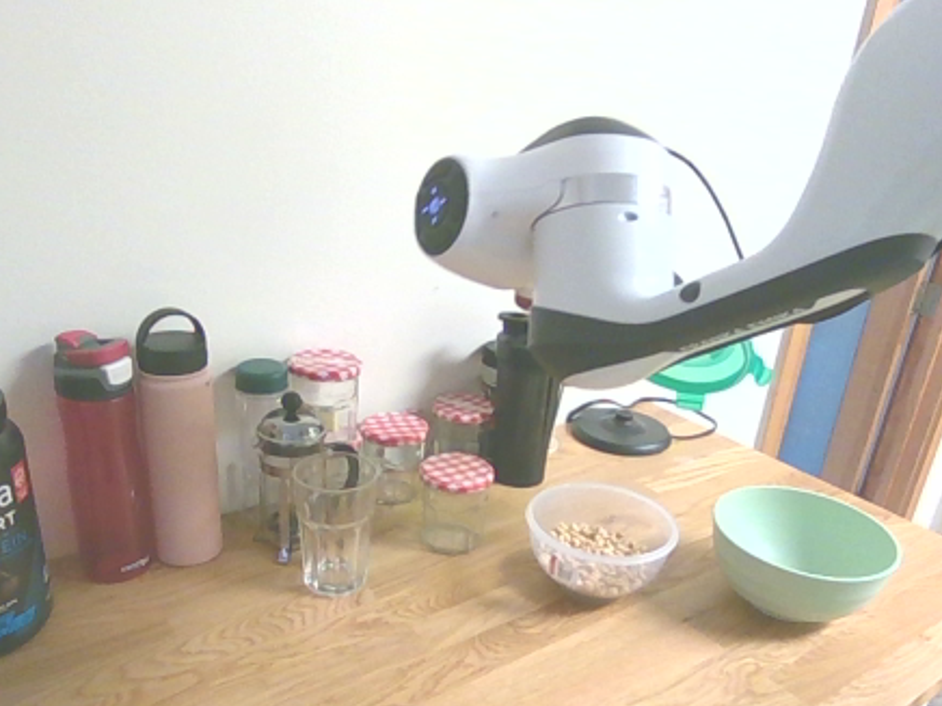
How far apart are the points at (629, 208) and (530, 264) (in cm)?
9.9
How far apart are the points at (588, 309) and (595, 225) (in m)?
0.056
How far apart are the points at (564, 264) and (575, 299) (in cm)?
2.6
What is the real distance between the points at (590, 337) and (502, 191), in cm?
12.1
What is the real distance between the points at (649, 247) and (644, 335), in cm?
6.8
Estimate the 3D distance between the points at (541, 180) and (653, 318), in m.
0.127
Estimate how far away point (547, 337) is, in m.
0.575
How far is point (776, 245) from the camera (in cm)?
46.9
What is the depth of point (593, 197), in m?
0.559
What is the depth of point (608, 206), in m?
0.557
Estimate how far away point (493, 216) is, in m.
0.584
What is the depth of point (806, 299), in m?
0.471
